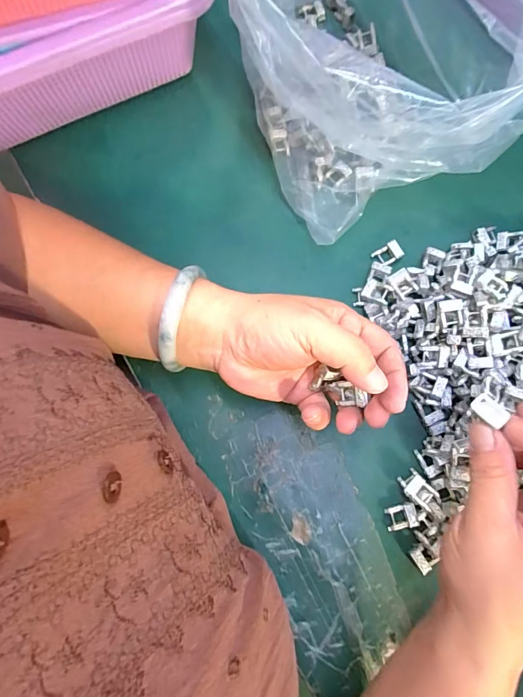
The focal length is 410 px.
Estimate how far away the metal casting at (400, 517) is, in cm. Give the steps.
Edge pixels: (384, 514), (416, 507)
Physical size ≈ 2.3 cm
Apparent size = sqrt((416 - 384)^2 + (514 - 507)^2) = 33 px
Distance = focal length * physical size / apparent size = 410 * 2.3 / 33 = 28.6 cm
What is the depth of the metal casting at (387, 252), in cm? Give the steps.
Edge pixels: (371, 258), (397, 241)
Physical size ≈ 2.5 cm
Apparent size = sqrt((397 - 371)^2 + (258 - 241)^2) = 31 px
Distance = focal length * physical size / apparent size = 410 * 2.5 / 31 = 33.1 cm
